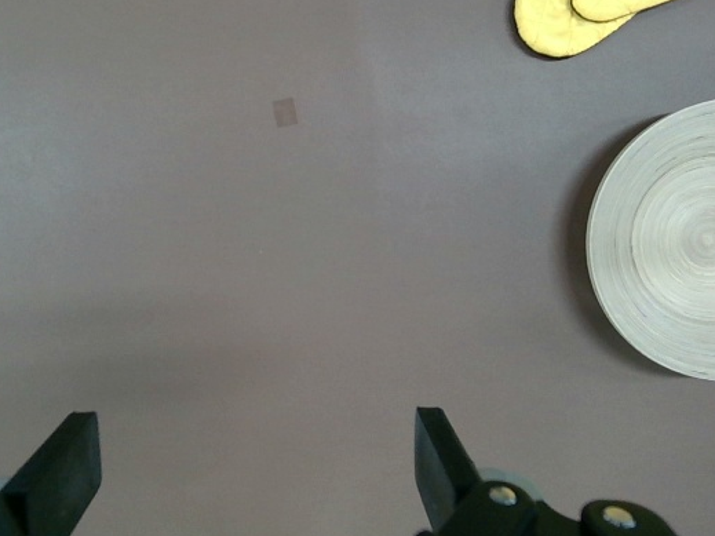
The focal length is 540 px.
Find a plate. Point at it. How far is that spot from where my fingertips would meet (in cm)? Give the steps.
Where the fingertips would meet: at (260, 420), depth ≈ 16.4 cm
Plate: at (657, 232), depth ≈ 57.7 cm
Ahead = object depth - fingertip depth = 57.7 - 16.4 = 41.3 cm
Right of the fingertips ≈ 40.7 cm
Down from the fingertips ≈ -4.7 cm
Total distance = √(ahead² + right² + down²) = √(41.3² + 40.7² + (-4.7)²) = 58.2 cm
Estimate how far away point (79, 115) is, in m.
0.60
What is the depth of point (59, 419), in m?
0.61
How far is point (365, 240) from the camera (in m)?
0.60
